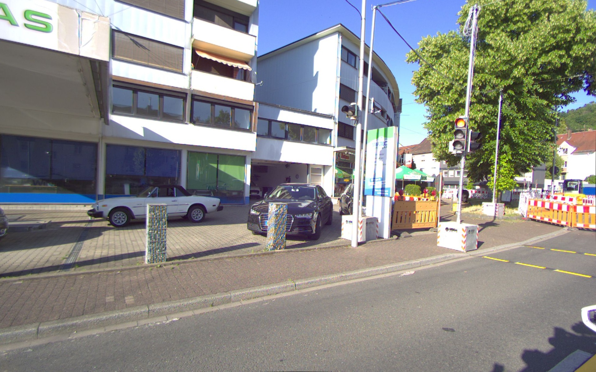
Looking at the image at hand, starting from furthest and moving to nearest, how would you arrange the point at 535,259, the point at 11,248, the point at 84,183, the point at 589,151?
the point at 589,151, the point at 84,183, the point at 535,259, the point at 11,248

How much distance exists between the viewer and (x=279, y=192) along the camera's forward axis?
10.2 metres

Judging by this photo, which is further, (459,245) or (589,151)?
(589,151)

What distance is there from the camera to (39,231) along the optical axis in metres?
7.92

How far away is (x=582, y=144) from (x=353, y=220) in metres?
91.4

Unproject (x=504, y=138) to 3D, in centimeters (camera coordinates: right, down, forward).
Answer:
(1104, -260, 1652)

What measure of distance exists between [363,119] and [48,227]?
30.0 feet

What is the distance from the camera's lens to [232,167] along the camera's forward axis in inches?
701

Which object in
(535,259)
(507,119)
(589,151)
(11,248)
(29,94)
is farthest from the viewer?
(589,151)

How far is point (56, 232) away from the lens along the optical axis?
7.76 meters

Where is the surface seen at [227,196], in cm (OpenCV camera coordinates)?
(-420, 45, 1768)

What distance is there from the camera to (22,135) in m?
12.9

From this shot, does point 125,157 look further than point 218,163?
No

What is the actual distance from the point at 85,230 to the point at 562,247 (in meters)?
12.8

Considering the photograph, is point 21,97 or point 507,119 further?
point 507,119

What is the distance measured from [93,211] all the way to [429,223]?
10.7 metres

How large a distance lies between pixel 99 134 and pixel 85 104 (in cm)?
323

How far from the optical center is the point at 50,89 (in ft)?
31.5

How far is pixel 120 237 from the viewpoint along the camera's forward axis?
7382 mm

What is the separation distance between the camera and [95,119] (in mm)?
13586

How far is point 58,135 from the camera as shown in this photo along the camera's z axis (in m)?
13.5

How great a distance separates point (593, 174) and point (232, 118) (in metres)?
80.8

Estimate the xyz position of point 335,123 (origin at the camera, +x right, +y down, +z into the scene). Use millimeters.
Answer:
(2459, -4363, 21544)
